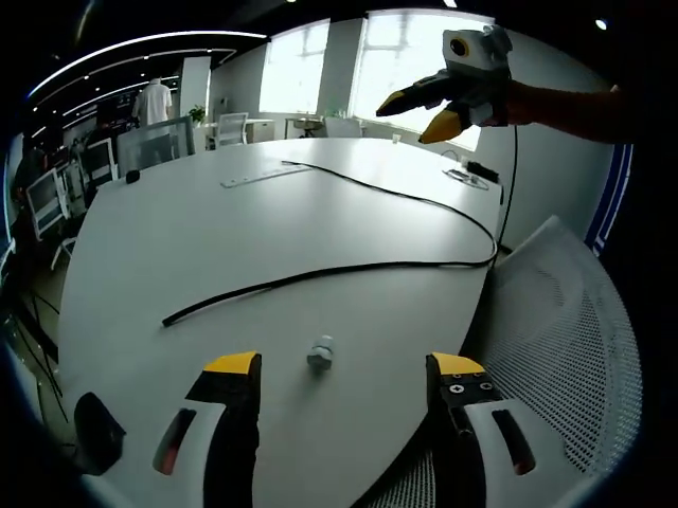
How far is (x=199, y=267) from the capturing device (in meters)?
0.26

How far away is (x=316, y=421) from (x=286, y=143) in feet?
4.04

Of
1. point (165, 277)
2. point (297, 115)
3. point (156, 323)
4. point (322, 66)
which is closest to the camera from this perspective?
point (156, 323)

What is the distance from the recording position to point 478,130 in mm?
1853

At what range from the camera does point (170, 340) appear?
0.17m

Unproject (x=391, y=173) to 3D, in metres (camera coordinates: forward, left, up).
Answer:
(0.787, -0.181, 0.314)

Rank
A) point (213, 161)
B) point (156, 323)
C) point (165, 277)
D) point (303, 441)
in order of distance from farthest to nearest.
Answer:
point (213, 161), point (165, 277), point (156, 323), point (303, 441)

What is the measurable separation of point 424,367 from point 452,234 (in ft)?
1.10

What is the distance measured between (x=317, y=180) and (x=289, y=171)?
0.10 metres

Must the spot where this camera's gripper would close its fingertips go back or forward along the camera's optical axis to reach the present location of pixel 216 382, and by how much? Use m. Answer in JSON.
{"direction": "back", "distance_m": 0.043}

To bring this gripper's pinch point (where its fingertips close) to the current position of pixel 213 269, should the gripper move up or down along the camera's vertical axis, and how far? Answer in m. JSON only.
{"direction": "up", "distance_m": 0.041}

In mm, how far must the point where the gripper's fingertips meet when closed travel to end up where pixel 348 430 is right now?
87

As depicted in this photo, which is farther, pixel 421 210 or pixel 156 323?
pixel 421 210

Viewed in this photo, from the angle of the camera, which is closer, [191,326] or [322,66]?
[191,326]

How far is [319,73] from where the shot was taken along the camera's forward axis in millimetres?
2754

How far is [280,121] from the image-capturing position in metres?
3.67

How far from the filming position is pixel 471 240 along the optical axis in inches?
17.23

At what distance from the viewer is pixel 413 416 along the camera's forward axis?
0.15 meters

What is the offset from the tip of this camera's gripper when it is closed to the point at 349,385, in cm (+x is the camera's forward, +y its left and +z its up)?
(6.1, -0.2, -5.7)

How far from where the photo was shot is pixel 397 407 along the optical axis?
0.16 meters

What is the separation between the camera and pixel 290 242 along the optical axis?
338 mm

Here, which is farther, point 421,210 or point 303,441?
point 421,210

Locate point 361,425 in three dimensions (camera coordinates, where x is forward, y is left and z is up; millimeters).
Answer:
(146, -15, -140)

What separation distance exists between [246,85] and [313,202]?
5873 millimetres

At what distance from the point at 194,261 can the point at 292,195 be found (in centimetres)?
28.3

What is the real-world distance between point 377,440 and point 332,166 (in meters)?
0.76

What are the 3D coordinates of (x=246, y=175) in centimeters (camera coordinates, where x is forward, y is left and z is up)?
(58.2, 28.3, 23.9)
